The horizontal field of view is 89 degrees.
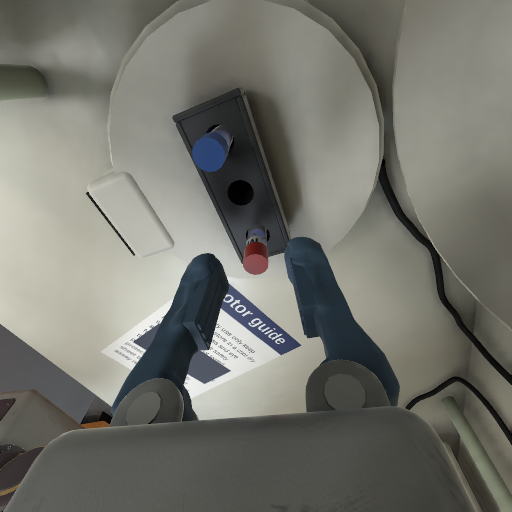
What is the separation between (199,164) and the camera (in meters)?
0.10

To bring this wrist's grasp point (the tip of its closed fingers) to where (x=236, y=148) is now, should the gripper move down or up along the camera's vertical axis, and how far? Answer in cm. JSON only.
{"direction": "up", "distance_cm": 5.4}

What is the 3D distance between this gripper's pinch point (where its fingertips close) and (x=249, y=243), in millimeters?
13

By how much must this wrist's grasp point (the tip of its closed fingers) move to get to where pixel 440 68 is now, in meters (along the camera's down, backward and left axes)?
(-0.087, 0.009, -0.081)

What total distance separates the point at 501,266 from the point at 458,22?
10.5 cm

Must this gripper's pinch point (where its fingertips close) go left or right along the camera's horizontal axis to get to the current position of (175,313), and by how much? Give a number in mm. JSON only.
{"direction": "left", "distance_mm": 30}

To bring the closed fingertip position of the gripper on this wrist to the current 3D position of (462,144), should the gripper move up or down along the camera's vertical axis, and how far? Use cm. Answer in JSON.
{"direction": "up", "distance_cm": 6.1}

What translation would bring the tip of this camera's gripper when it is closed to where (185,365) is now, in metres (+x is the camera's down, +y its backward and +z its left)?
(0.032, 0.035, 0.024)

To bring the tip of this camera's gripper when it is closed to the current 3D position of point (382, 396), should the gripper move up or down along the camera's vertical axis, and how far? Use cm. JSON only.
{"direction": "down", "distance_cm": 2.6}

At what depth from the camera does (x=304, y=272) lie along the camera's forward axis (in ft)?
0.32

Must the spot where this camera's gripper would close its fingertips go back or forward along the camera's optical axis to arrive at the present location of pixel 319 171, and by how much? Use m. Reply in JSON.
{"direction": "forward", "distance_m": 0.025}

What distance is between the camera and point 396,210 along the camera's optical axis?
0.21 m

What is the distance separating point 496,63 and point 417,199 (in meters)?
0.06

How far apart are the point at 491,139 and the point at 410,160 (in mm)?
36

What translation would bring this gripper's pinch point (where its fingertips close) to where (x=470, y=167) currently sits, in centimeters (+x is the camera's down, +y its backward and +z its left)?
(-5.0, -0.9, -11.0)

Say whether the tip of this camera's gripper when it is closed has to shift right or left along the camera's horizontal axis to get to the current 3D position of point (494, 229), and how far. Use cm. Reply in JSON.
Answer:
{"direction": "right", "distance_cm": 11.8}

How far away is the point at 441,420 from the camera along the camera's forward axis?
16.09 inches

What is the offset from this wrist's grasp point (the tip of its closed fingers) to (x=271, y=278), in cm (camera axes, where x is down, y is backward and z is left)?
(1.7, -13.4, -1.6)

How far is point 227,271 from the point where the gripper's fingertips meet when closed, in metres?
0.07

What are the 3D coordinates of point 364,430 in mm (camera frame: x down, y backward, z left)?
(27, -40, -17)
